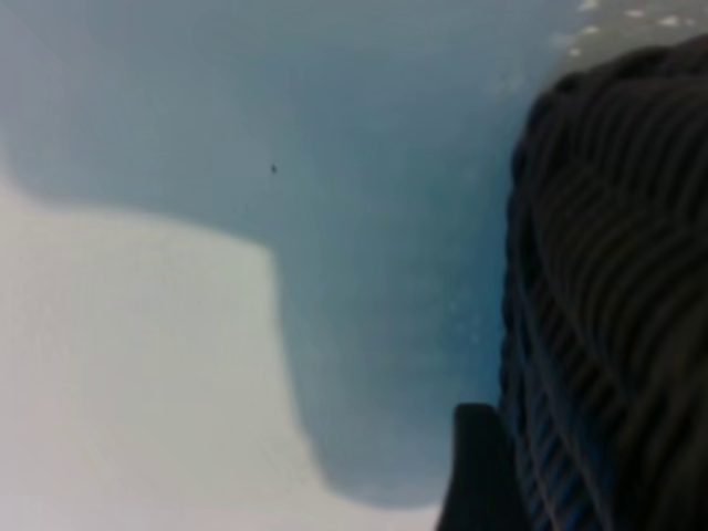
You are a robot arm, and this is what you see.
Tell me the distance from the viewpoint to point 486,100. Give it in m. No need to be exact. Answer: Somewhere near 0.12 m.
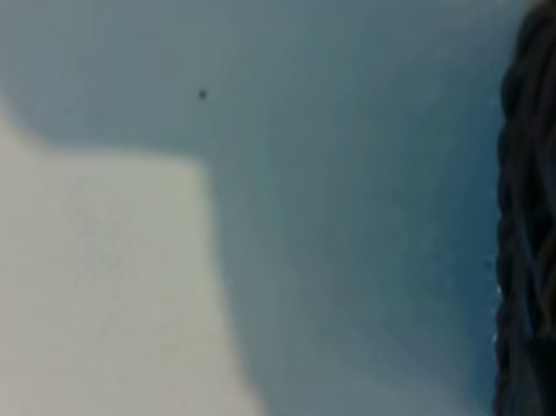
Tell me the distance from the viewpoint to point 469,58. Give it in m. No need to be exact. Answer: Somewhere near 0.11 m.
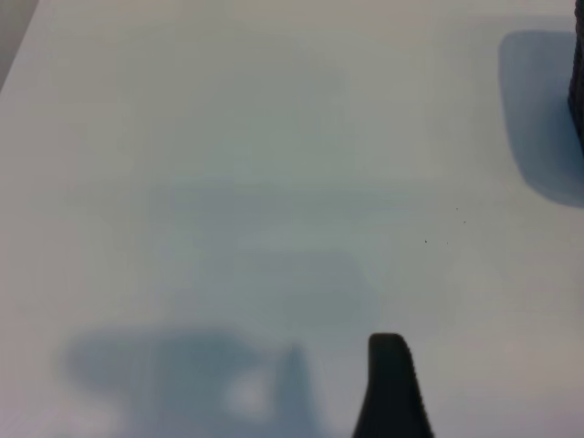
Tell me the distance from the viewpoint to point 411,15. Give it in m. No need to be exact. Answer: Somewhere near 0.46 m.
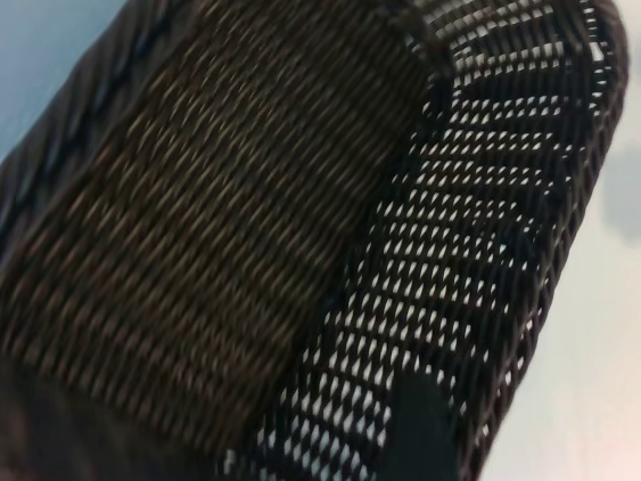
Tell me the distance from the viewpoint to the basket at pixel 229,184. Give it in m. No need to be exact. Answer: Somewhere near 0.29 m.
